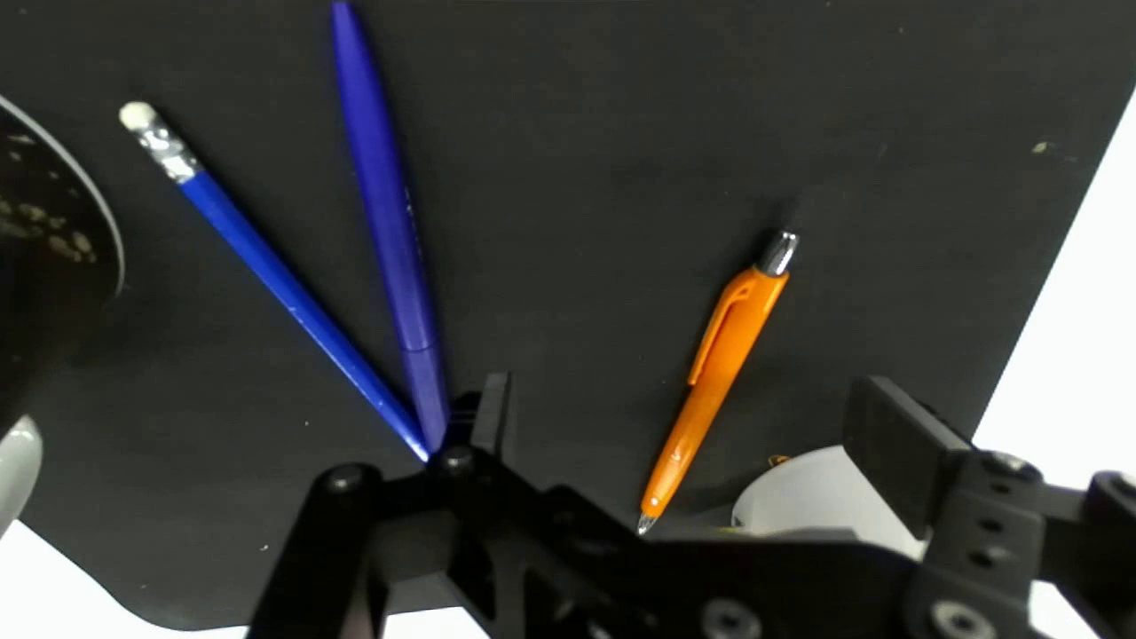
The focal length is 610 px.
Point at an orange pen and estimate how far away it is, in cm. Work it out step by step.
Position in the image: (718, 374)
Edges: (690, 369), (729, 390)
Apparent span = √((729 − 690)² + (390 − 369)²) = 44 px
Real span ≈ 1.4 cm
Depth = focal length × real span / apparent span = 610 × 1.4 / 44 = 19.4 cm
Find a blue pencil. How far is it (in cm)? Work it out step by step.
Position in the image: (293, 294)
Edges: (126, 103), (423, 442)
Apparent span = √((423 − 126)² + (442 − 103)²) = 451 px
Real span ≈ 12.3 cm
Depth = focal length × real span / apparent span = 610 × 12.3 / 451 = 16.6 cm
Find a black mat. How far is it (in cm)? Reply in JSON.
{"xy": [569, 115], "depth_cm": 14.6}
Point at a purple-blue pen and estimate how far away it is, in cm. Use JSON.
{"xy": [382, 194], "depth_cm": 14.6}
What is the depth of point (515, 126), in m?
0.147
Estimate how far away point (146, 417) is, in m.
0.201
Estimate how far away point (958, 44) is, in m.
0.141
